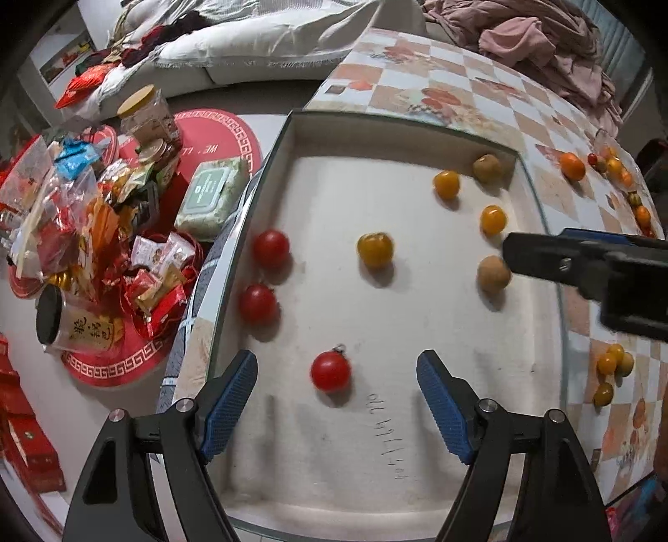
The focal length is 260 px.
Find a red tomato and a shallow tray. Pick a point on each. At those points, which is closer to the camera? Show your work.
Red tomato: pixel (329, 370), depth ≈ 12.4 cm
Shallow tray: pixel (292, 124), depth ≈ 17.9 cm
Comparison: 12.4 < 17.9
Closer to the camera: red tomato
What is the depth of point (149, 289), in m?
0.315
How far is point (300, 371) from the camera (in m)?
0.142
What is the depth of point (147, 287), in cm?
31.6
